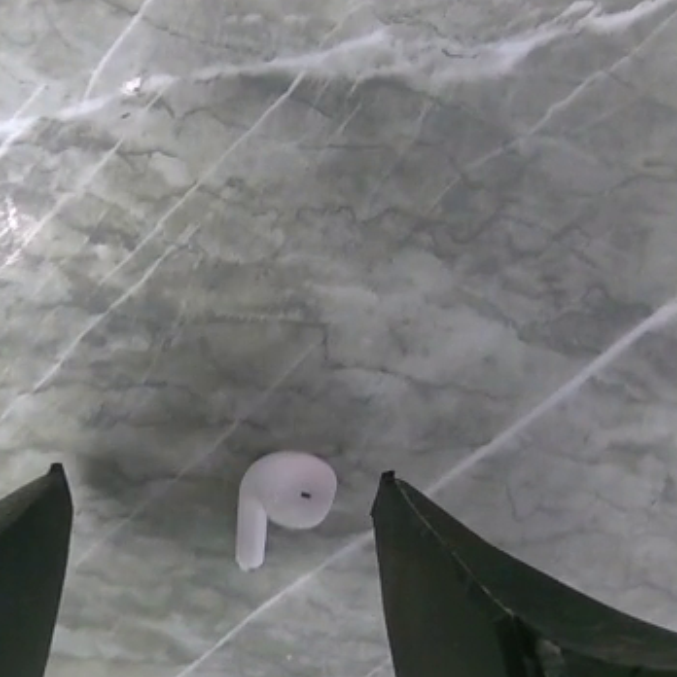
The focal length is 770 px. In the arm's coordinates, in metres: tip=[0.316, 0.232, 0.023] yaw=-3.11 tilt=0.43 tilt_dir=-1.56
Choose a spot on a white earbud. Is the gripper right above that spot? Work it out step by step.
White earbud: pixel (285, 485)
Going straight down, the gripper lands at: (220, 465)
Offset right in the image ≈ 0.013 m
Offset up in the image ≈ -0.004 m
Image right, in the arm's axes = (cos(yaw), sin(yaw)) = (cos(-3.11), sin(-3.11)) = (-1.000, -0.032)
Image up, in the arm's axes = (-sin(yaw), cos(yaw)) = (0.032, -1.000)
Move = offset right × image right + offset up × image up = 0.013 × (-1.000, -0.032) + (-0.004) × (0.032, -1.000) = (-0.013, 0.004) m
Target = tip + move = (0.316, 0.232) + (-0.013, 0.004) = (0.303, 0.236) m
Length of the move = √((-0.013)² + 0.004²) = 0.014 m
Lined up (within 0.02 m)? 0.014 < 0.02, so yes
